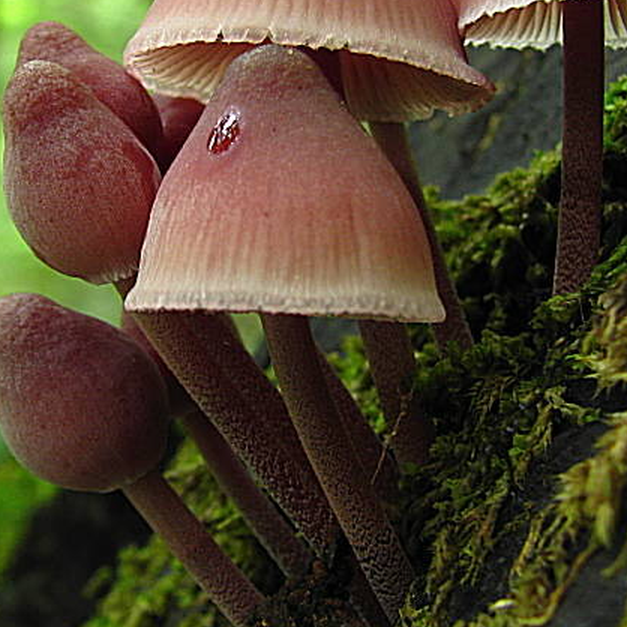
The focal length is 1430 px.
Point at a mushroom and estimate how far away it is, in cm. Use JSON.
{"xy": [293, 257], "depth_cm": 9.1}
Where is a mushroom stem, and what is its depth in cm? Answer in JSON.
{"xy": [336, 461], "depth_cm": 10.7}
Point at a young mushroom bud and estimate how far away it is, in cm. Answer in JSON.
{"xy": [96, 426], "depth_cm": 11.3}
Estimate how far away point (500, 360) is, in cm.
11.2
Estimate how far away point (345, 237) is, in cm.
9.2
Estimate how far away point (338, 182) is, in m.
0.094
